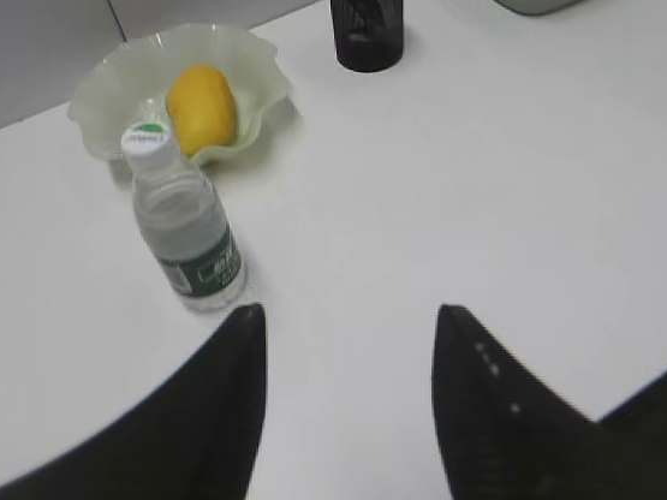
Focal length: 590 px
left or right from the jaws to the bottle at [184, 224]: left
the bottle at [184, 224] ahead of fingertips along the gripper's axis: 26.0 cm
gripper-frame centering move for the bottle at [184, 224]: left by 10.4 cm and down by 8.6 cm
